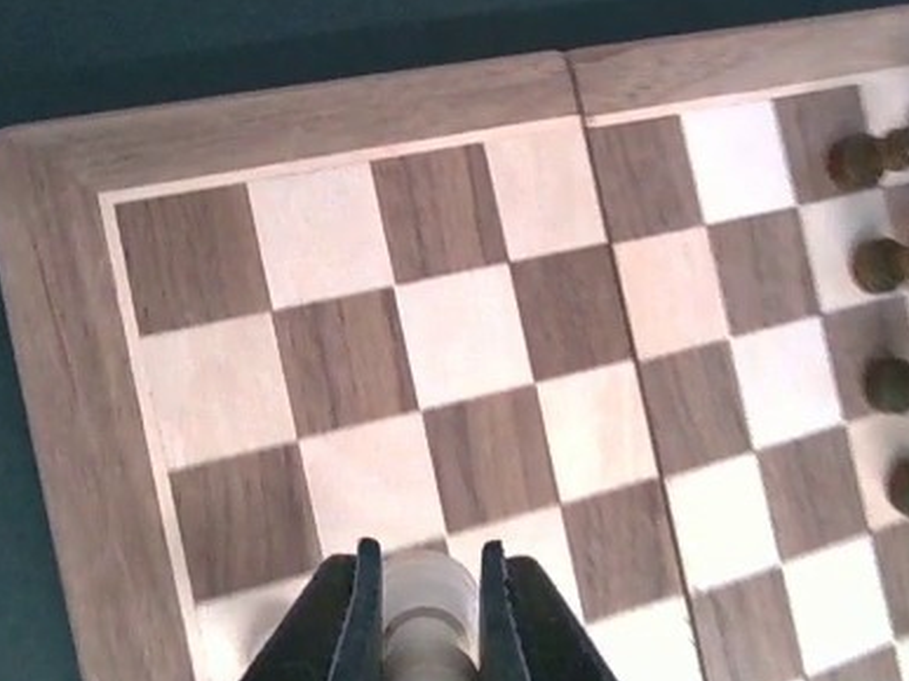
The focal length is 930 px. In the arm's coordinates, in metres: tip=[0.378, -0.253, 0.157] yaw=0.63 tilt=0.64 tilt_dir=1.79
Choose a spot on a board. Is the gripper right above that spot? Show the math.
Board: at (536, 304)
Spot straight below the gripper: (434, 604)
Offset right in the picture ≈ 0.059 m
Offset up in the picture ≈ 0.046 m
Picture right, in the arm's axes = (cos(yaw), sin(yaw)) = (cos(0.63), sin(0.63)) = (0.808, 0.589)
Picture up, in the arm's axes = (-sin(yaw), cos(yaw)) = (-0.589, 0.808)
Move = offset right × picture right + offset up × picture up = 0.059 × (0.808, 0.589) + 0.046 × (-0.589, 0.808) = (0.021, 0.072) m
New position = tip + move = (0.378, -0.253) + (0.021, 0.072) = (0.399, -0.181) m
Distance to move = √(0.021² + 0.072²) = 0.075 m
Lined up (within 0.02 m)? 0.075 ≥ 0.02, so no
